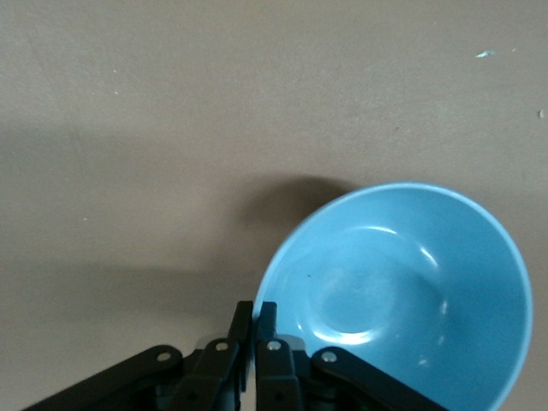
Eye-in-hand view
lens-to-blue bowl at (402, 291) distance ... 18.9 cm
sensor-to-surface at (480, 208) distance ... 15.3 cm
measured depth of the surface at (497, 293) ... 16.6 cm
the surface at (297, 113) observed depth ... 17.8 cm
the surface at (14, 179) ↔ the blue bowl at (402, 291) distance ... 21.2 cm
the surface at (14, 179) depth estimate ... 16.2 cm
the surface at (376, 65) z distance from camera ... 17.9 cm
